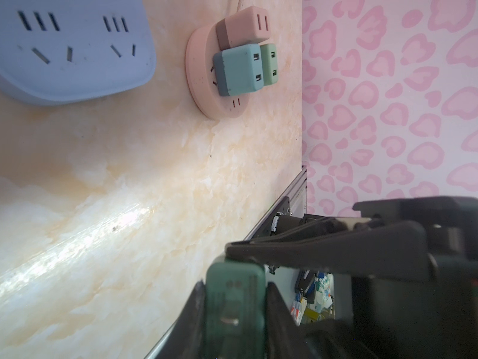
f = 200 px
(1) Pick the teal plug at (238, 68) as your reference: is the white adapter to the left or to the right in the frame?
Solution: left
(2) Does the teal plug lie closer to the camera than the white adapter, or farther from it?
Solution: farther
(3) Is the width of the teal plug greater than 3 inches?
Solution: nope
